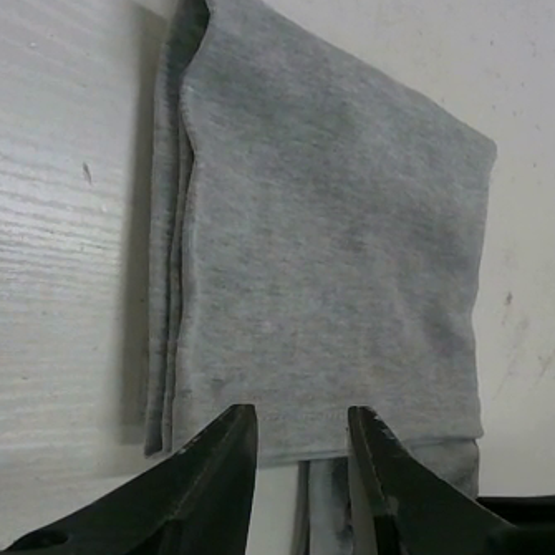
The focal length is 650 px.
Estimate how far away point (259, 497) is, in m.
0.233
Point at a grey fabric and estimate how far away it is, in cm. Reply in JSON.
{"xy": [318, 216], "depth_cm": 23.7}
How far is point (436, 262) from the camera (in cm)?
29.0
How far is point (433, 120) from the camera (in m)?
0.284
